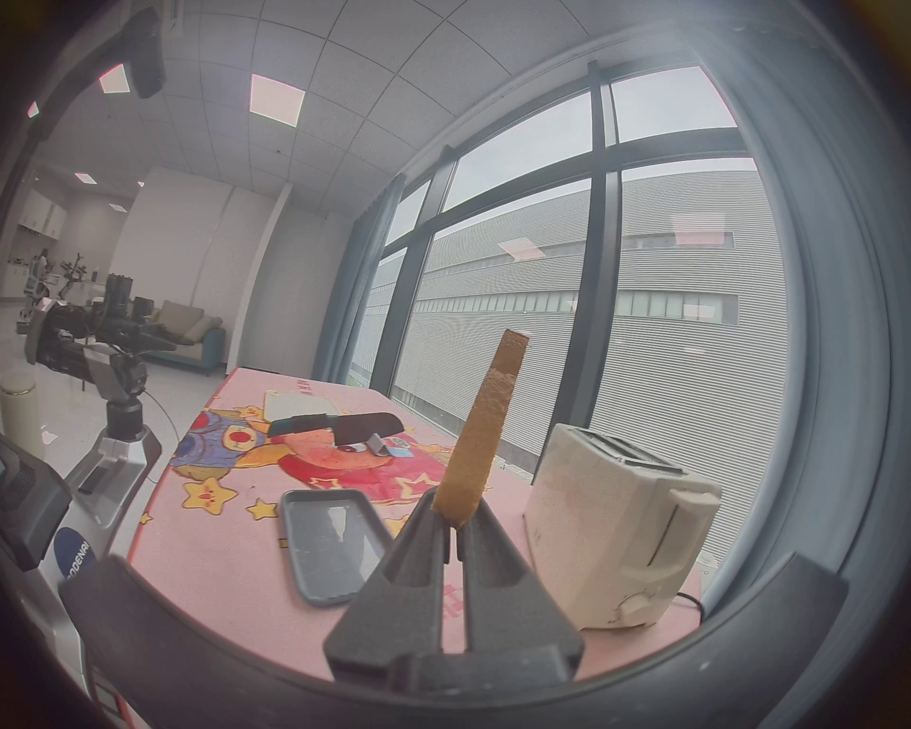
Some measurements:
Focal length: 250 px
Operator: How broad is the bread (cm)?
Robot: approx. 1.2 centimetres
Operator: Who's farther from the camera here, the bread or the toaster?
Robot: the toaster
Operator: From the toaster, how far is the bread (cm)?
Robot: approx. 16.6 centimetres
